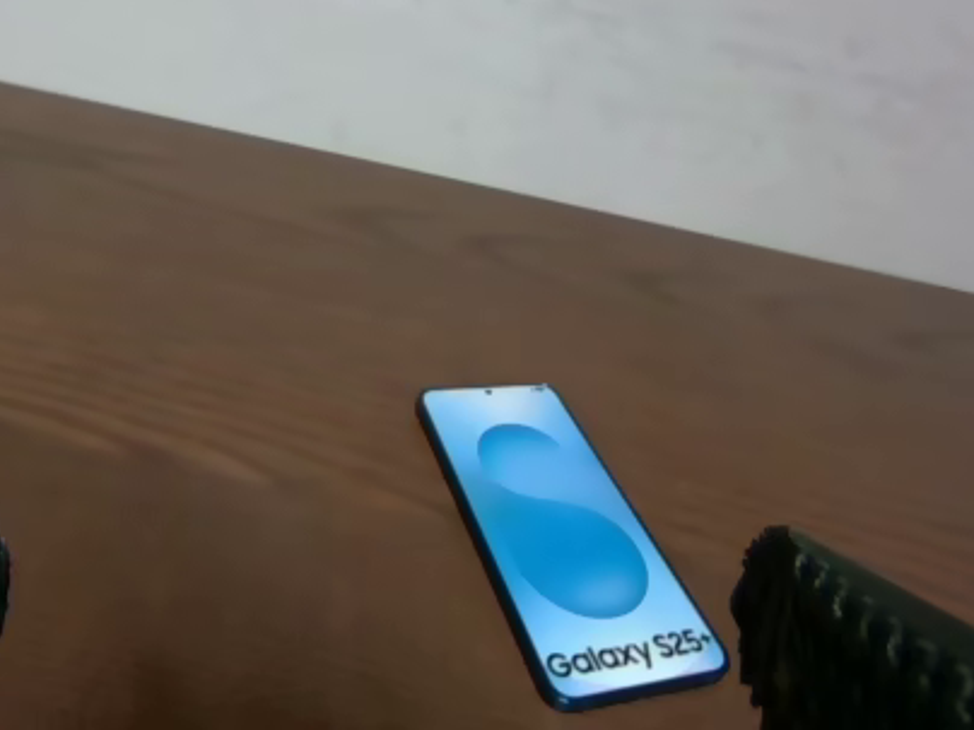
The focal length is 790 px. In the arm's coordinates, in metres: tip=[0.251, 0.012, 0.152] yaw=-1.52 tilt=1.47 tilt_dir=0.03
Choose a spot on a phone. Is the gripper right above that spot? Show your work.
Phone: at (611, 630)
Spot straight below the gripper: below the image
Offset right in the image ≈ 0.118 m
Offset up in the image ≈ 0.111 m
Image right, in the arm's axes = (cos(yaw), sin(yaw)) = (cos(-1.52), sin(-1.52)) = (0.051, -0.999)
Image up, in the arm's axes = (-sin(yaw), cos(yaw)) = (0.999, 0.051)
Move = offset right × image right + offset up × image up = 0.118 × (0.051, -0.999) + 0.111 × (0.999, 0.051) = (0.117, -0.112) m
New position = tip + move = (0.251, 0.012) + (0.117, -0.112) = (0.368, -0.100) m
Length of the move = √(0.117² + (-0.112)²) = 0.162 m
Lined up (within 0.02 m)? 0.162 ≥ 0.02, so no
